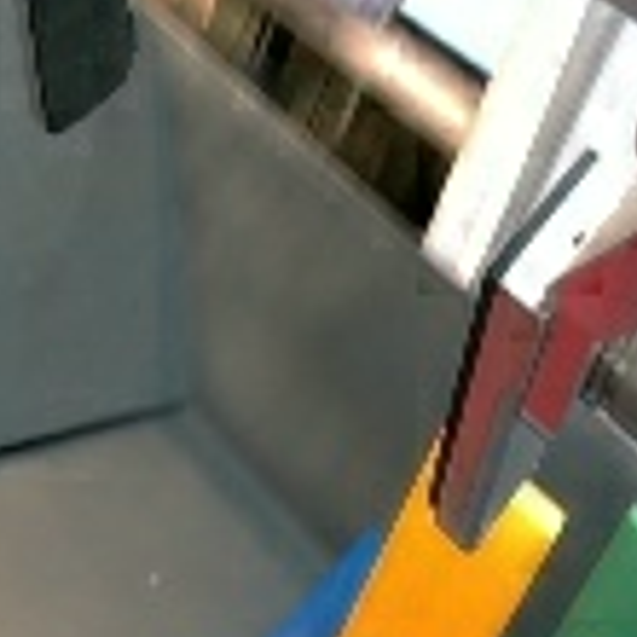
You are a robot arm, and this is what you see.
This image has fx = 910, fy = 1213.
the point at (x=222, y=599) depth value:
0.48 m
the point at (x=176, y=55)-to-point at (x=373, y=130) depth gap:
1.22 m
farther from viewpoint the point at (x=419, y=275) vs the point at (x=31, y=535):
the point at (x=419, y=275)
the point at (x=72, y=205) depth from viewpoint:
0.54 m
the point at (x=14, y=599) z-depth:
0.40 m
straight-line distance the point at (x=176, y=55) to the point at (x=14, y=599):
0.34 m
